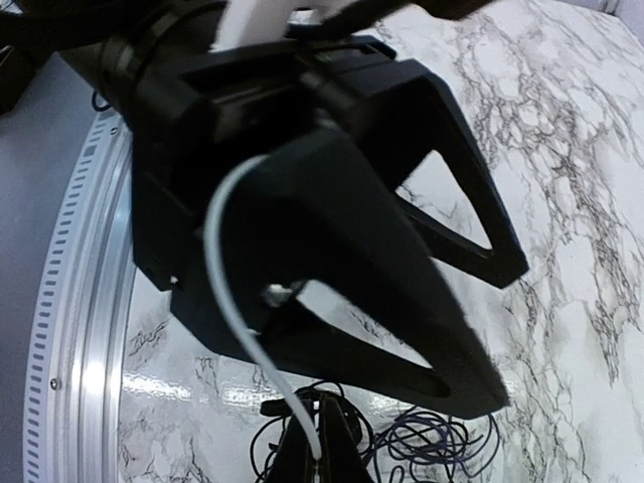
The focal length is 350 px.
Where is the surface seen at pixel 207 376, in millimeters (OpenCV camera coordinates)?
(-75, 97, 224)

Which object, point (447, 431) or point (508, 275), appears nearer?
point (508, 275)

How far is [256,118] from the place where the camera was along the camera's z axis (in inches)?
2.66

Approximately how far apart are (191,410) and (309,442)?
183mm

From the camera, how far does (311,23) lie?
76mm

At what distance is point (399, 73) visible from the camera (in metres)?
0.090

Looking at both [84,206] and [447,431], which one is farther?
[84,206]

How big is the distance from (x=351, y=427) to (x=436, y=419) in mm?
59

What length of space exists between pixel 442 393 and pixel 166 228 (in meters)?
0.074

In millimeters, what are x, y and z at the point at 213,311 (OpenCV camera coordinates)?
(-22, 16, 75)

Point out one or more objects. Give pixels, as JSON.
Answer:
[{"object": "whitish strand", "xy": [208, 252]}]

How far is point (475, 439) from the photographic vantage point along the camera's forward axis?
0.612 ft

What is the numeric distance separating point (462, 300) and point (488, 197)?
0.140 m

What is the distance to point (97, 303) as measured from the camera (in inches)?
10.17

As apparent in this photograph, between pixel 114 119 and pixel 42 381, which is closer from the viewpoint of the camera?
pixel 42 381

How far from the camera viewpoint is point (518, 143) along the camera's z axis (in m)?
0.274

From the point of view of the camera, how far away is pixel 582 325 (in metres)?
0.204

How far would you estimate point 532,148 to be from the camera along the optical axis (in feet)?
0.885
